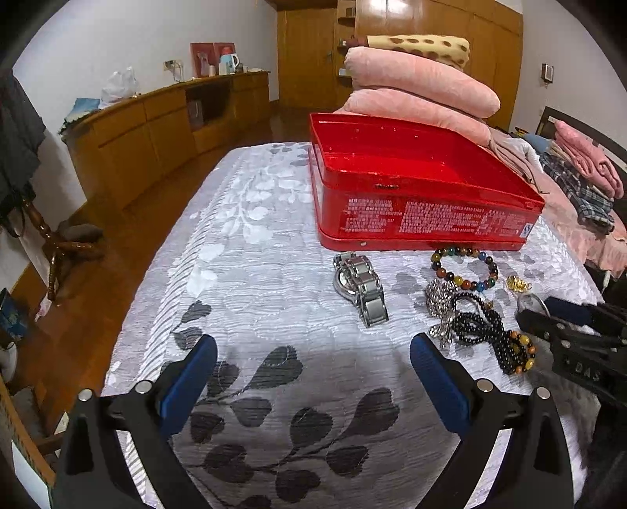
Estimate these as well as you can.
Work out how far the steel watch @ (361, 286) is from the camera's viewpoint. Answer in a sentence.
Answer:
I'd estimate 14.7 cm.
Work out how far point (286, 62) is from the camera's viewpoint. Answer in a sentence.
Answer:
I'd estimate 272.9 cm.
Work out how far point (294, 61) is from the camera's viewpoint. Answer in a sentence.
Answer:
I'd estimate 270.1 cm.
Work out how far point (343, 419) is from the camera's viewpoint. Answer in a sentence.
Answer:
I'd estimate 10.5 cm.
